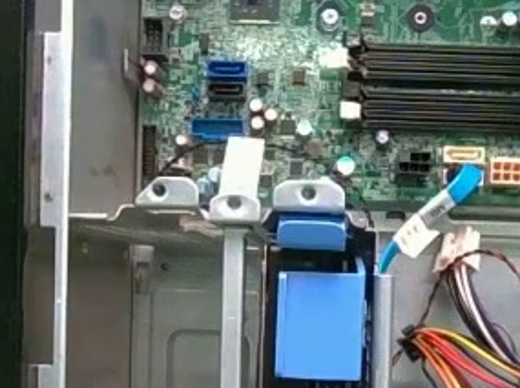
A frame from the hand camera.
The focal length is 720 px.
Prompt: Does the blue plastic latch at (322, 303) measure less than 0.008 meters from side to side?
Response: No

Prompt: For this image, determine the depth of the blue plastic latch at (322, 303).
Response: I'd say 17.5 centimeters.

